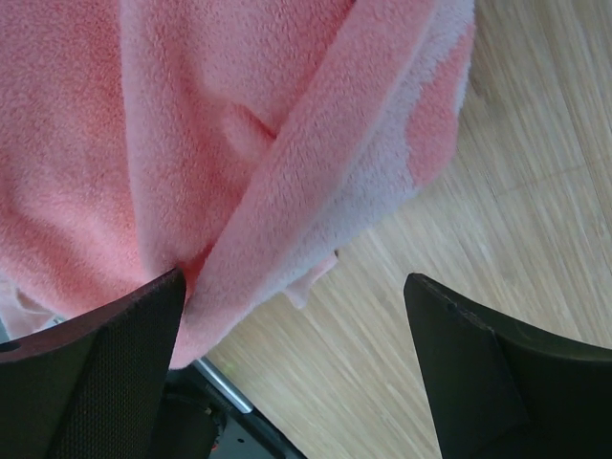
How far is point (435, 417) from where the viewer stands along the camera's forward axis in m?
0.116

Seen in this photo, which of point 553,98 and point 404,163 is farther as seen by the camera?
point 553,98

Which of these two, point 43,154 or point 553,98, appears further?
point 553,98

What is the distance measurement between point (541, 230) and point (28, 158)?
21.9 centimetres

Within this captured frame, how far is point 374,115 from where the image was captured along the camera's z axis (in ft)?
0.356

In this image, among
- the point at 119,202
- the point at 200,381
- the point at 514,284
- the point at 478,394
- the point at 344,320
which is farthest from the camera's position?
the point at 200,381

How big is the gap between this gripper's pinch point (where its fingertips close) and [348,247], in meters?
0.068

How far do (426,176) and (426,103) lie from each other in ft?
0.076

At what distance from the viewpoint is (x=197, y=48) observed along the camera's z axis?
0.111 m

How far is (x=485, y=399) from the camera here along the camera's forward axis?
0.085 meters

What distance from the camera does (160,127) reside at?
0.120 meters

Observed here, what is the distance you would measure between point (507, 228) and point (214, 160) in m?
0.145

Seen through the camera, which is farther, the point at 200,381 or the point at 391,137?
the point at 200,381

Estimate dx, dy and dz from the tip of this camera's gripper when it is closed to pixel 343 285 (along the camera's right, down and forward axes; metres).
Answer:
(0.025, 0.014, 0.076)

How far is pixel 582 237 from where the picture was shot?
0.592ft

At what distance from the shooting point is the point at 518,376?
0.072 meters

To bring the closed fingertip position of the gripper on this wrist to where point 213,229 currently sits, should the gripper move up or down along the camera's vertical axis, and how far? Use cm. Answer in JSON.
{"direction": "up", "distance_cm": 1.9}

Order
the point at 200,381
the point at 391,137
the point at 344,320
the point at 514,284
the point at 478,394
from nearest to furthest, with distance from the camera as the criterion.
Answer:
the point at 478,394, the point at 391,137, the point at 514,284, the point at 344,320, the point at 200,381

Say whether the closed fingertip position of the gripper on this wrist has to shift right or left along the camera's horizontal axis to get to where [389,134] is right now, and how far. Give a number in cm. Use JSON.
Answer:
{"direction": "right", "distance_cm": 2.9}

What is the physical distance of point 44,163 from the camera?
0.128 m

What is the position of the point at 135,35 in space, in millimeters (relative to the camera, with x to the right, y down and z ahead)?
(-51, -58, 111)

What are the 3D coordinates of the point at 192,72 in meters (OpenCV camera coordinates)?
(-0.035, -0.049, 0.115)

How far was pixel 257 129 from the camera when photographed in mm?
120

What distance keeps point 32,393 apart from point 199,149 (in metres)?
0.084

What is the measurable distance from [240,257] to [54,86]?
84 mm

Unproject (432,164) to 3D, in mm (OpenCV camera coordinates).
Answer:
(42, -22, 125)

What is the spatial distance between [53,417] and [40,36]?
11.4 centimetres
